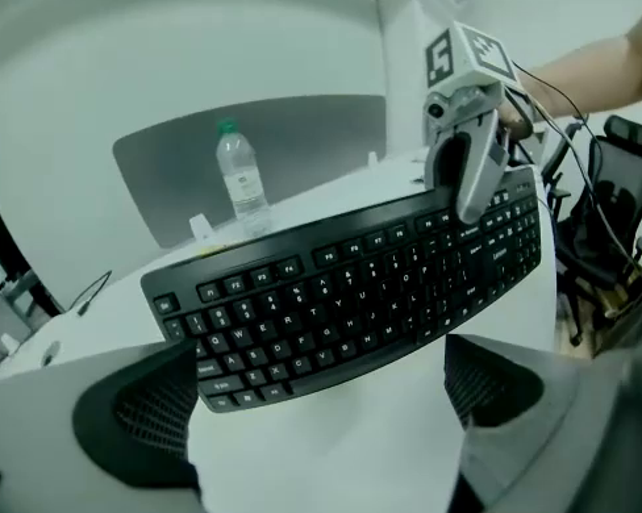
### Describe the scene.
A black keyboard is in front of the camera, above a white table, with a clear green-capped bottle behind it. Gripper jaws frame the bottom of the view, and another gripper with a marker cube on top is at the keyboard's right side. A person's arm and a dark office chair are visible on the right.

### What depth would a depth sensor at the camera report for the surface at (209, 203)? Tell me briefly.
The depth of the surface at (209, 203) is 382 millimetres.

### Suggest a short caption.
A gripper reaches the end of a black keyboard at a white office table.

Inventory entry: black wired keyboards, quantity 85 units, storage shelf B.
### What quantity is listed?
The listed quantity is 85 units.

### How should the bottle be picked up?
Grip it gently around the middle and keep it upright so the plastic isn't crushed.

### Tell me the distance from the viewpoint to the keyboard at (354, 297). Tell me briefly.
The keyboard at (354, 297) has a depth from the camera of 138 millimetres.

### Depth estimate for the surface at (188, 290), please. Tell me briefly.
The z-distance from the camera to the surface at (188, 290) is 113 millimetres.

